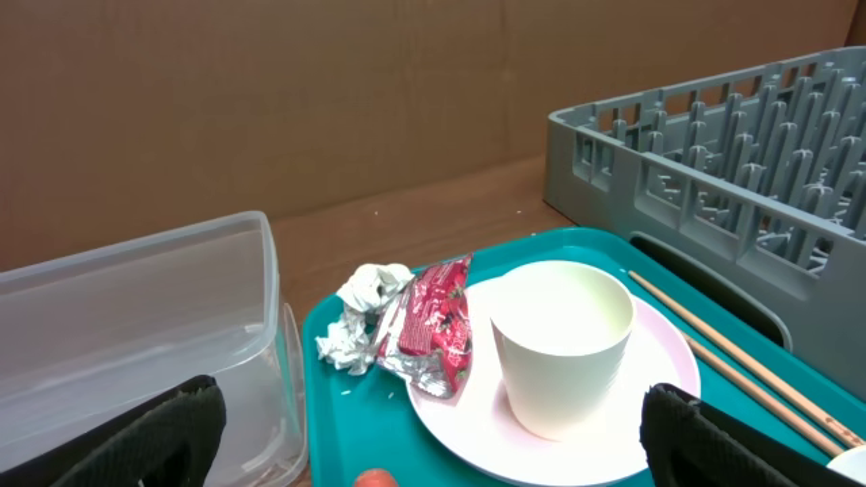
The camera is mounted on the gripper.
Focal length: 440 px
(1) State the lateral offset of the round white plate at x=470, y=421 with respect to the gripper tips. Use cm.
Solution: Right by 2.3 cm
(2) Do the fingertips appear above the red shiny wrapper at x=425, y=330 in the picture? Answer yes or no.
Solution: No
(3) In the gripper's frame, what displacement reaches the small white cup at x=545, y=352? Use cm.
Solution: Right by 5.3 cm, down by 6.3 cm, forward by 9.1 cm
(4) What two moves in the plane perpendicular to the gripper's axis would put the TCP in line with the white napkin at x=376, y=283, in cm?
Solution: Left by 4.4 cm, down by 10.4 cm
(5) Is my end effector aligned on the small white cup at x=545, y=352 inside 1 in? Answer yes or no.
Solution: No
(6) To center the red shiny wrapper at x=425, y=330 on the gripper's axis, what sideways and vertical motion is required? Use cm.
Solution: Left by 0.6 cm, down by 11.3 cm
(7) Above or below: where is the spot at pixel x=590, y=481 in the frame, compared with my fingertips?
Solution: Below
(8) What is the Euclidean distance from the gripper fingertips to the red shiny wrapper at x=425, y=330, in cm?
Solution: 20.7 cm
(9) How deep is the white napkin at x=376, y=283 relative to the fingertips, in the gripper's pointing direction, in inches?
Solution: 8.7 in
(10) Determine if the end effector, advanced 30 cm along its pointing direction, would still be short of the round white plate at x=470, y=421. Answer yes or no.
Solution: No
